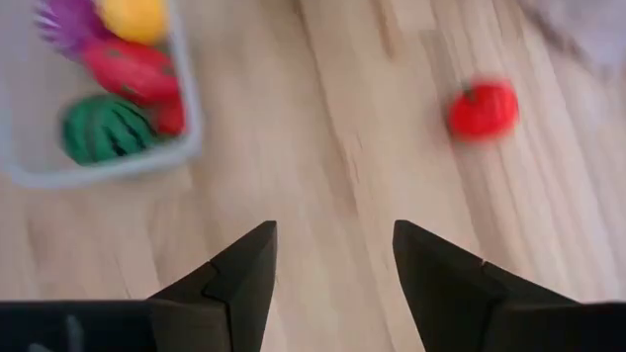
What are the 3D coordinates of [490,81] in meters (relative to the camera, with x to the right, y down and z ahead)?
(0.161, -0.086, 0.292)

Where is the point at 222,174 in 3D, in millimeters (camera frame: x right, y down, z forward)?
(-82, -1, 290)

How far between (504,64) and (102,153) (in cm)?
38.9

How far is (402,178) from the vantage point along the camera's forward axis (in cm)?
31.4

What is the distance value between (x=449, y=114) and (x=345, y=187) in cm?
12.4

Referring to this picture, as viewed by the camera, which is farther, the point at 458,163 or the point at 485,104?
the point at 458,163

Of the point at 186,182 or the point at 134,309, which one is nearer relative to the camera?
the point at 134,309

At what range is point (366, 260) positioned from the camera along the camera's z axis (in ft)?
0.982

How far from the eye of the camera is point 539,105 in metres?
0.345

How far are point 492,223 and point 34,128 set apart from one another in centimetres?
43.4

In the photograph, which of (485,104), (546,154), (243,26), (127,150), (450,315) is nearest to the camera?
(450,315)

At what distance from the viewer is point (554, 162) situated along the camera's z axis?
34.0 cm

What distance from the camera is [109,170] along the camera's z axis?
0.198 metres

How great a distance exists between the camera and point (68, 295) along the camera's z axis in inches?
10.30

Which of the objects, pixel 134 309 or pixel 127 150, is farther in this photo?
pixel 127 150

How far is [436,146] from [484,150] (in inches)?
2.06

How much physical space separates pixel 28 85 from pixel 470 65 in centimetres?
42.1

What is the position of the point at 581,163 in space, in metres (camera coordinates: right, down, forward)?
(0.289, -0.013, 0.344)

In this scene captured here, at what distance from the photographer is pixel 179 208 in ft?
0.924

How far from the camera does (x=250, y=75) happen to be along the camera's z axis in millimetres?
305

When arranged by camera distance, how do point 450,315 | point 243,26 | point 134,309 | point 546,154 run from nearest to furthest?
point 134,309 → point 450,315 → point 243,26 → point 546,154

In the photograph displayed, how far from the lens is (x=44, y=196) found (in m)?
0.268

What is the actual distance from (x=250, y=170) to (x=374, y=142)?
0.121 m
